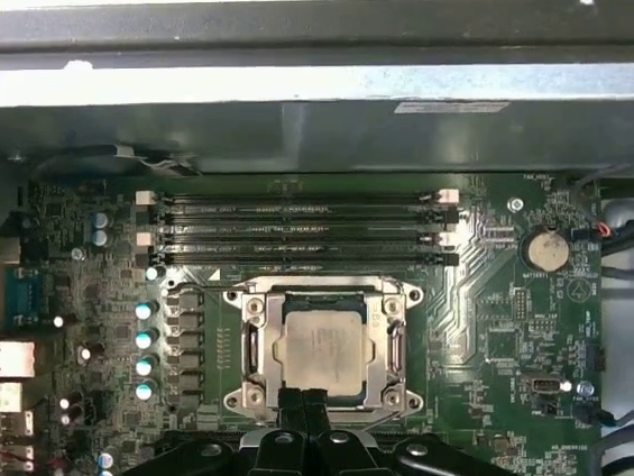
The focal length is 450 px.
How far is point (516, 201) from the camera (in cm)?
22.7
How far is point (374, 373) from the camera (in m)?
0.222
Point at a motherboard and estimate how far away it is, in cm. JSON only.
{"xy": [430, 298], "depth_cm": 22.9}
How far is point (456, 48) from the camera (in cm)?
8.2
